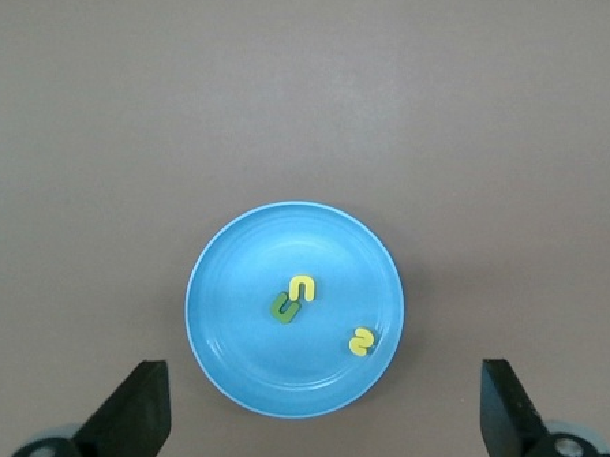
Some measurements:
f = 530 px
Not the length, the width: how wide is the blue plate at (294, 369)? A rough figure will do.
Approximately 8in.
